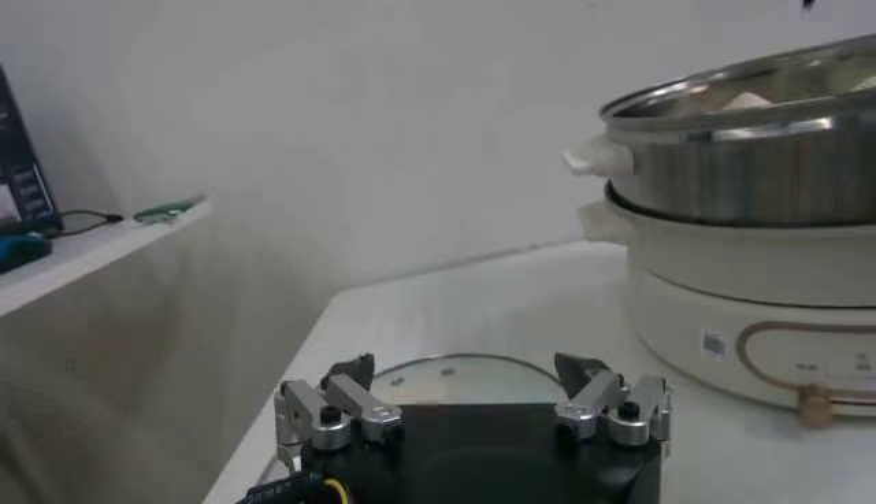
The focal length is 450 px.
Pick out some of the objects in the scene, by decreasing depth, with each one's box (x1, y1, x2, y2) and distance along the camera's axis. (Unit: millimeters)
1. black monitor: [0, 66, 62, 234]; 632 mm
2. round glass lid: [371, 353, 565, 404]; 449 mm
3. white electric steamer pot: [564, 37, 876, 425]; 278 mm
4. stainless steel steamer basket: [565, 36, 876, 226]; 248 mm

